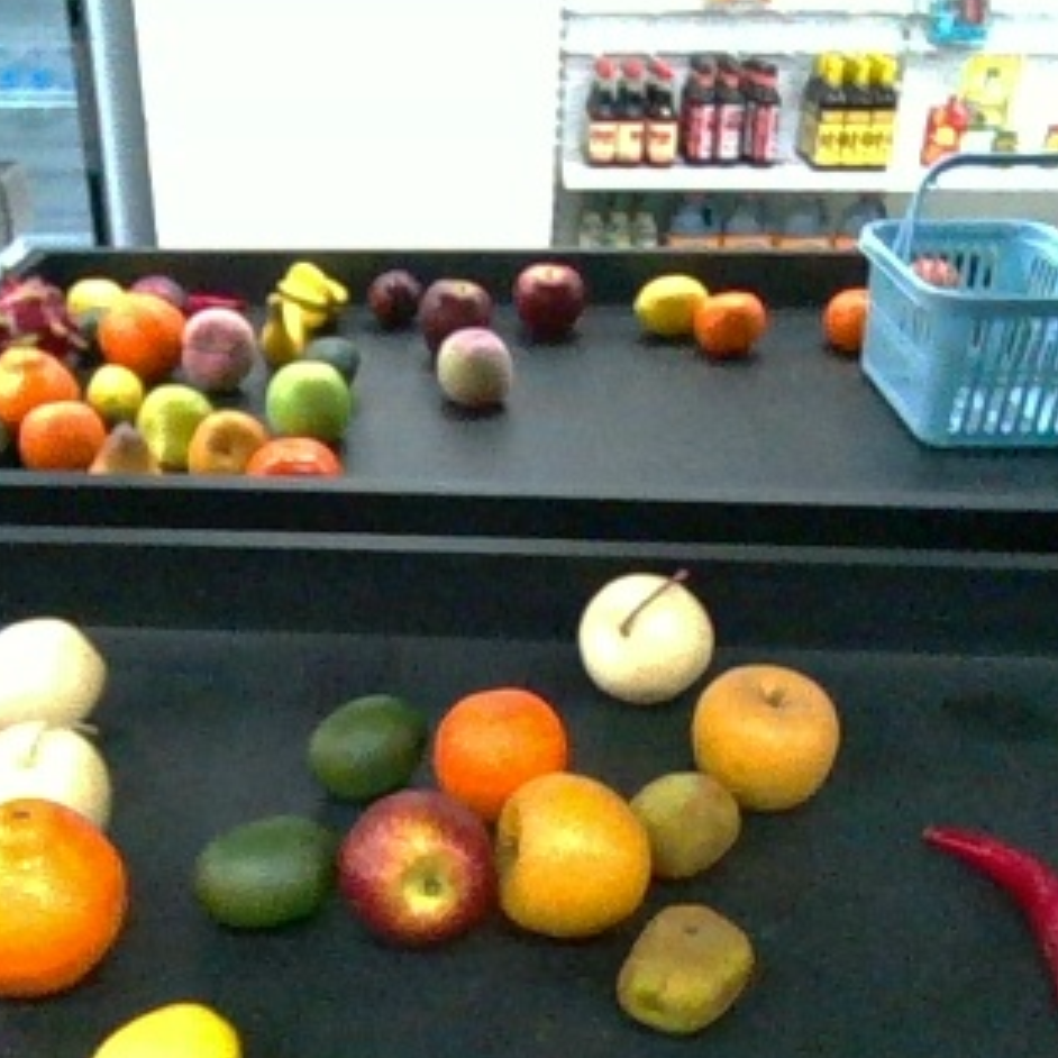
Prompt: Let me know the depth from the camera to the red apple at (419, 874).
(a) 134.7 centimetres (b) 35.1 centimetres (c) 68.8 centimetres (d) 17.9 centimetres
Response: c

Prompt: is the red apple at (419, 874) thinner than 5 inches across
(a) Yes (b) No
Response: a

